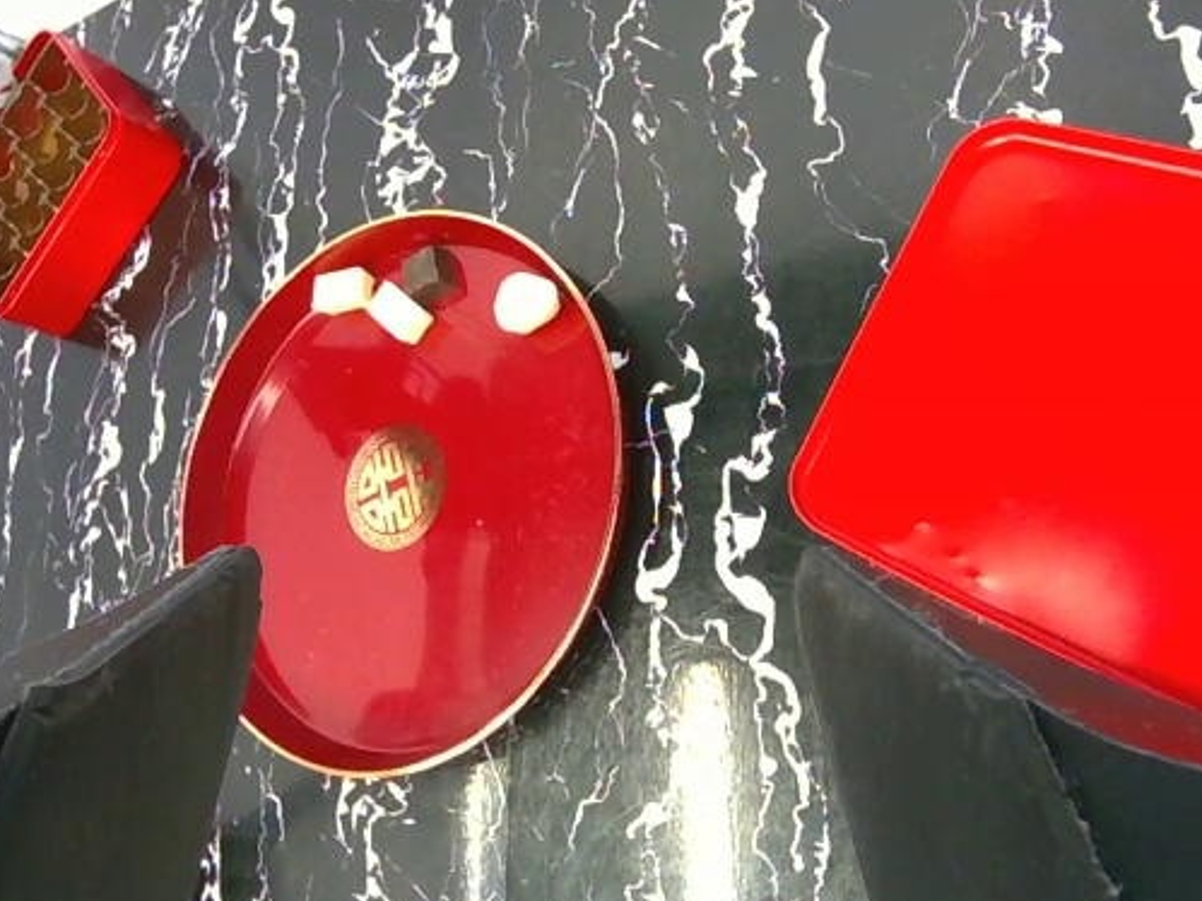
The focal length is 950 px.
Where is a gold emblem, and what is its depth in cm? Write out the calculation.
Location: (393, 490)
Endpoints: (395, 430), (395, 548)
Apparent size = 548 - 430 = 118 px
Physical size ≈ 6.6 cm
Depth = focal length × physical size / apparent size = 950 × 6.6 / 118 = 53.1 cm
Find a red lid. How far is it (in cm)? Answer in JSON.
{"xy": [1051, 437], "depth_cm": 35.5}
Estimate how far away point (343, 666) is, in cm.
51.3
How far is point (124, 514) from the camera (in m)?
0.651
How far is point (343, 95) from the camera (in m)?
0.622
